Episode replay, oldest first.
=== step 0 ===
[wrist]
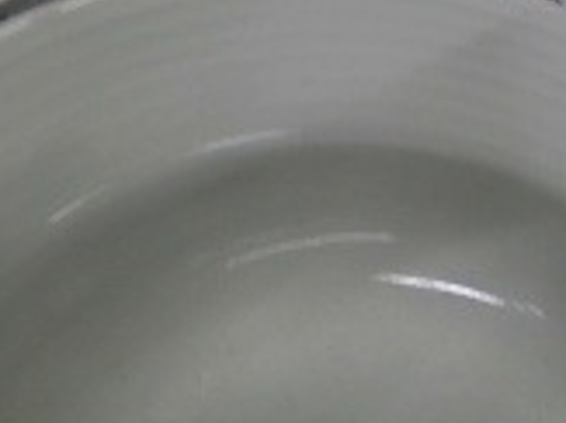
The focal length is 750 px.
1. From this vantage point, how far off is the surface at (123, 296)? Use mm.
~125 millimeters
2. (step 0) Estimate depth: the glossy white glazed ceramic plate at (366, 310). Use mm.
~138 millimeters
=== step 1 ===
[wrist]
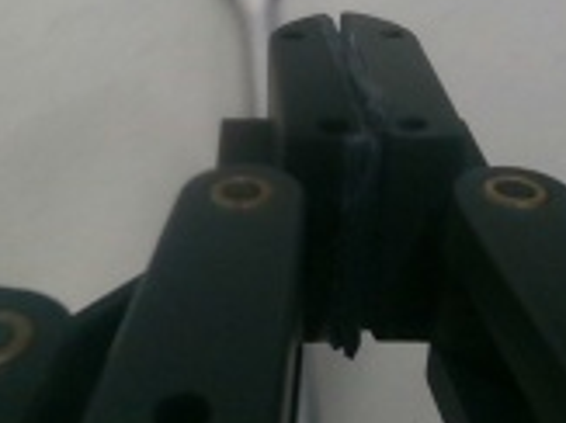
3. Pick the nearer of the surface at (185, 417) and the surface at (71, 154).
the surface at (185, 417)
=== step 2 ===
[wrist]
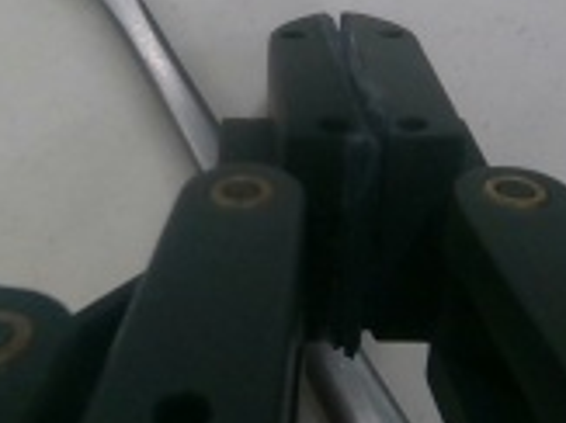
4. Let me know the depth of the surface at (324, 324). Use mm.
~91 millimeters
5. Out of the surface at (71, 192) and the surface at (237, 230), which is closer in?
the surface at (237, 230)
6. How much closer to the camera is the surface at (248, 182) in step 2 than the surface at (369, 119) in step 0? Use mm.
45 millimeters
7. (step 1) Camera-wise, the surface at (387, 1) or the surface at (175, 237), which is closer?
the surface at (175, 237)
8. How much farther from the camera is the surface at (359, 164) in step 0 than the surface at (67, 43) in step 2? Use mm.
24 millimeters
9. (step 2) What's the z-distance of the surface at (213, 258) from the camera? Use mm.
~69 millimeters
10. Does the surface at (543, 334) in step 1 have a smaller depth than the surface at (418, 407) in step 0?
yes
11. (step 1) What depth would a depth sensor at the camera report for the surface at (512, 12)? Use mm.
~138 millimeters
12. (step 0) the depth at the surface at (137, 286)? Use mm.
~125 millimeters
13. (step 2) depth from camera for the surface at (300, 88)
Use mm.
~88 millimeters
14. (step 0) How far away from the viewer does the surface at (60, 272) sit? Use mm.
~117 millimeters
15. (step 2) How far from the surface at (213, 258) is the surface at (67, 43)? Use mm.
~51 millimeters
